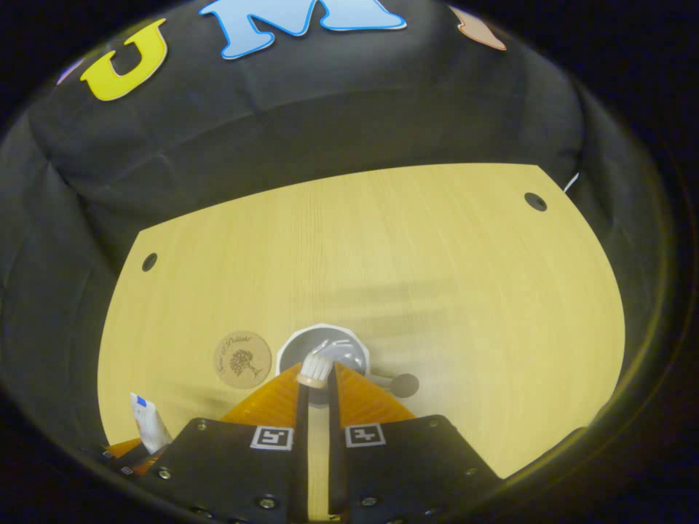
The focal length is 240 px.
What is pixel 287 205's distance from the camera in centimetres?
36.8

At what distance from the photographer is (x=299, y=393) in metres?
0.10

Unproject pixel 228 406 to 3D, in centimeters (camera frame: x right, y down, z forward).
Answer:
(-12.4, 17.8, 18.0)

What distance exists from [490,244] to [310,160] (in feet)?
1.35

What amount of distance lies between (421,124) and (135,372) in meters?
0.76

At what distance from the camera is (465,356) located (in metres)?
0.20

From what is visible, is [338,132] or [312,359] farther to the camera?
[338,132]

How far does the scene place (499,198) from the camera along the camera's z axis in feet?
1.11

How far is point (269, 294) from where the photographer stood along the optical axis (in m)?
0.26

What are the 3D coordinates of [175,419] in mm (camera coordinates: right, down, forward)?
(-207, 226, 162)

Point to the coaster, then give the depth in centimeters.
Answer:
(242, 359), 21.2 centimeters

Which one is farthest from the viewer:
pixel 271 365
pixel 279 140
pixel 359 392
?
pixel 279 140

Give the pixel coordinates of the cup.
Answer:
(293, 348)

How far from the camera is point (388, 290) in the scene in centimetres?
25.4

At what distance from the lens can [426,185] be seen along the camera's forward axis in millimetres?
371

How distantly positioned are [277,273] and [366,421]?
0.778 feet

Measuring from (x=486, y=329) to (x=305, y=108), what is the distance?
0.52 m

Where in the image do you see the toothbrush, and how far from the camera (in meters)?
(315, 371), 0.113 meters

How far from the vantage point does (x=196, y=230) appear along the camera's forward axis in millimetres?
361

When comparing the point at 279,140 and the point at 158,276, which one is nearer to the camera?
the point at 158,276
